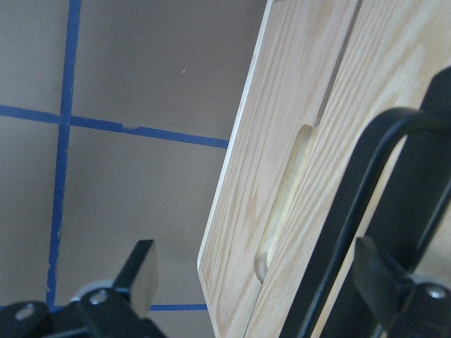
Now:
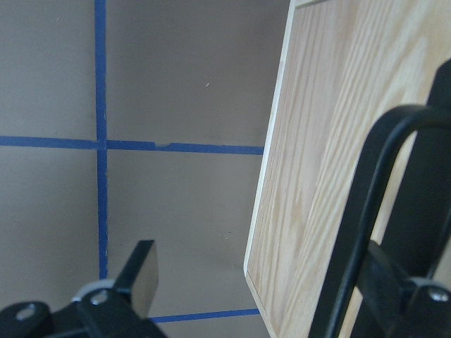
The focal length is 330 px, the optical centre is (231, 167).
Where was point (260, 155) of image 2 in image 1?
[226, 149]
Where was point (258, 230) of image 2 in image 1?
[217, 224]
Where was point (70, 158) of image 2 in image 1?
[29, 130]
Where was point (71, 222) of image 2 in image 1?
[24, 197]
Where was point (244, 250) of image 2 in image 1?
[202, 243]
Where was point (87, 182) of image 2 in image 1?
[44, 157]
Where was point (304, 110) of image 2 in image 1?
[269, 106]
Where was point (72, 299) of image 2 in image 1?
[17, 277]
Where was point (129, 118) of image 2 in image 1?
[95, 96]
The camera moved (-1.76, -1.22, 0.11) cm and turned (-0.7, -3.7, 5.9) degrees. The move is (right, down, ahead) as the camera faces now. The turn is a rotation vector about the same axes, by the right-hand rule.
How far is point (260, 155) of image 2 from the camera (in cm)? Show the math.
Match in image 1: (226, 149)
Lens distortion: small
Corrected for the turn = (226, 149) rotated by (0.7, 3.7, -5.9) degrees = (245, 144)
Shift in x = 245 - 260 = -15 px
Pixels from centre = 245 - 231 = 14 px
Depth = (focal length · move right - pixels from centre · move ahead) / shift = (330 · (-1.76) - 14 · 0.11) / (-15) = (-580.8 - 1.54) / (-15) = -582.34 / (-15) = 38.8 cm
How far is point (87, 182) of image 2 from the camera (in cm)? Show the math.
Match in image 1: (44, 157)
Lens distortion: small
Corrected for the turn = (44, 157) rotated by (0.7, 3.7, -5.9) degrees = (71, 171)
Shift in x = 71 - 87 = -16 px
Pixels from centre = 71 - 231 = -160 px
Depth = (focal length · move right - pixels from centre · move ahead) / shift = (330 · (-1.76) - (-160) · 0.11) / (-16) = (-580.8 - (-17.6)) / (-16) = -563.2 / (-16) = 35.2 cm
